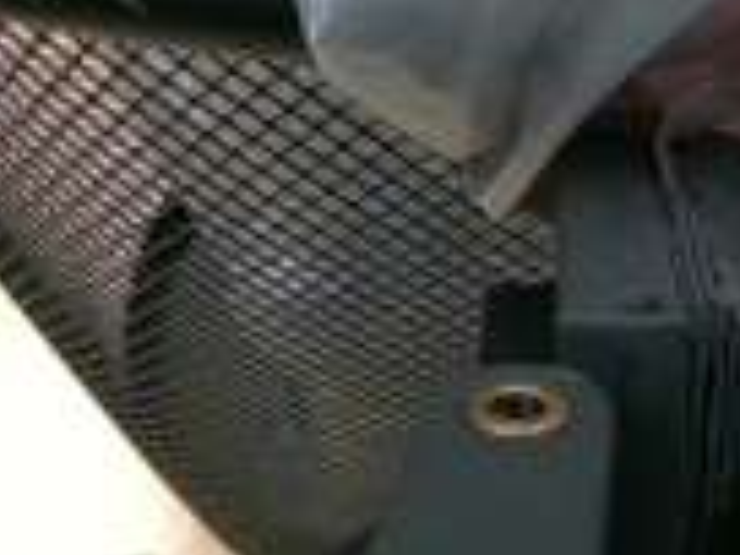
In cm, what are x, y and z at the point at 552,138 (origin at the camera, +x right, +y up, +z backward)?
(1.6, 1.2, -10.4)

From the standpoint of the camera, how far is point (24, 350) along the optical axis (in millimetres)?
380

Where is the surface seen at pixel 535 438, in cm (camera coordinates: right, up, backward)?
(1.0, -0.9, -6.9)

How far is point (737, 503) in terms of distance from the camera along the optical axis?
82 millimetres

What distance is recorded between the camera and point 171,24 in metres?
0.10

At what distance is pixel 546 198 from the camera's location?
0.12 meters

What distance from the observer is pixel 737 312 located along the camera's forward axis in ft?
0.26

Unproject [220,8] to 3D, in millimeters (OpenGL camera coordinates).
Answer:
(-11, 21, -95)

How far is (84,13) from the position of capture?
3.80 inches

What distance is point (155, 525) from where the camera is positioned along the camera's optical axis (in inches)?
13.75

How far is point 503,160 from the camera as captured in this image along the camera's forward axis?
0.11m

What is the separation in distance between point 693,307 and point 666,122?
1.45 inches

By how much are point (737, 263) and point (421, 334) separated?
0.09 metres

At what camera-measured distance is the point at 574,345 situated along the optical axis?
79 millimetres
